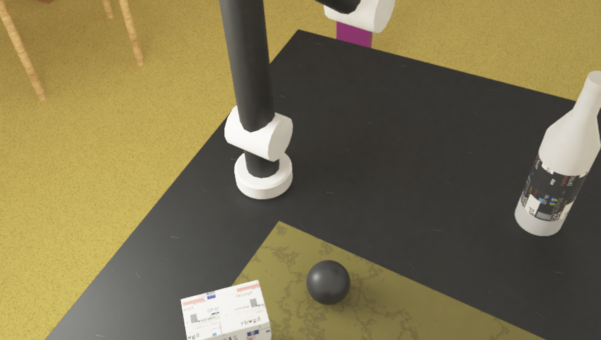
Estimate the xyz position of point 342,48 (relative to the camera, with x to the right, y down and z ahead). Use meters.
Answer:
(0.095, -0.273, 1.330)

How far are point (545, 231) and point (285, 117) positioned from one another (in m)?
0.46

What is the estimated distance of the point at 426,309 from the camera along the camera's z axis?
2.923 feet

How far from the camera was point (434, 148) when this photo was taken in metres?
1.11

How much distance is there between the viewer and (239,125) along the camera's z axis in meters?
0.96

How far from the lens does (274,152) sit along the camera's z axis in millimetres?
970

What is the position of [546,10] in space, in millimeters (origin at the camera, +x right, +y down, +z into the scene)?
(1021, -662, 2465)

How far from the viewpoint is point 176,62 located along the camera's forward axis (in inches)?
90.62

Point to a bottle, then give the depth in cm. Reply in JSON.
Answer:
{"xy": [562, 163], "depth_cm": 85.3}

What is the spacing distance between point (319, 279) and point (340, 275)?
3.1cm

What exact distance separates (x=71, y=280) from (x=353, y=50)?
1006 mm

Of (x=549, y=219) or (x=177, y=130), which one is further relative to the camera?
(x=177, y=130)

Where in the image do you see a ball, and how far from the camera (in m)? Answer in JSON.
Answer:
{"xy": [328, 282], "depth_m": 0.856}

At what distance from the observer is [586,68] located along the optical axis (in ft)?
7.25

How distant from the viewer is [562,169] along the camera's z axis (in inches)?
33.85

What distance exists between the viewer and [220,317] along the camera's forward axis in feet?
2.37

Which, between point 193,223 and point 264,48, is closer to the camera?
point 264,48

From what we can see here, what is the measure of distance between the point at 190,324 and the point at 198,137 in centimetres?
135.4

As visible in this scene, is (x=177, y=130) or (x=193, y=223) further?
(x=177, y=130)
